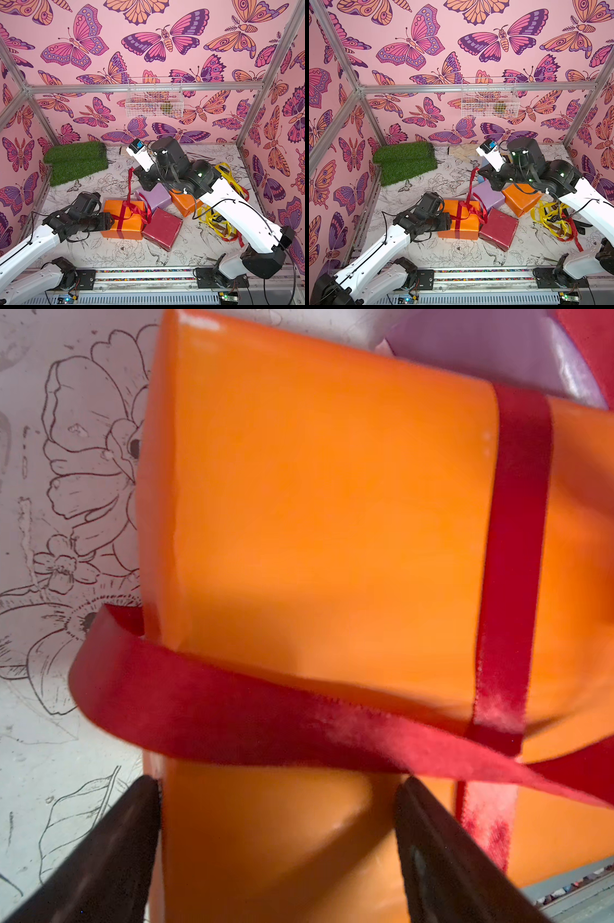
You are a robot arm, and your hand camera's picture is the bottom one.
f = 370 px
What planar move lines the claw up with the orange gift box at pixel (x=311, y=525), no forward motion? I need it in centimetres. Just the number. Positive means right and down.
[0.7, -6.4]
How far must the jaws travel forward to reach the level of the orange gift box at pixel (x=311, y=525)? I need it in centimetres. Just the number.
1.5
